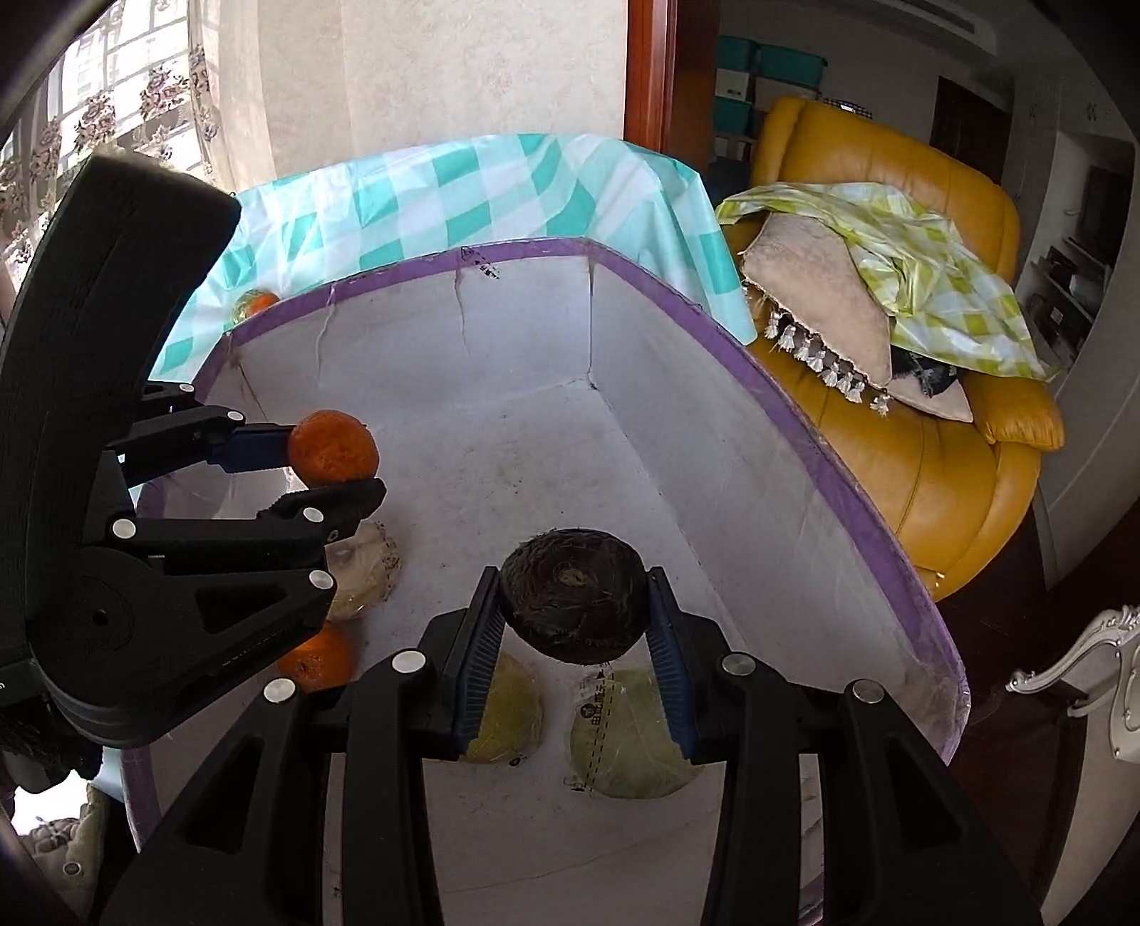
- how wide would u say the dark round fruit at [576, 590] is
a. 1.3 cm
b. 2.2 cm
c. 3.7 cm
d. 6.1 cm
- c.
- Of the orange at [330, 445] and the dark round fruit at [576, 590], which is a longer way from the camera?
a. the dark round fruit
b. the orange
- b.
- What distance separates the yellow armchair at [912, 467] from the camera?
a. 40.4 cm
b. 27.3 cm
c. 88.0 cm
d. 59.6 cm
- d.
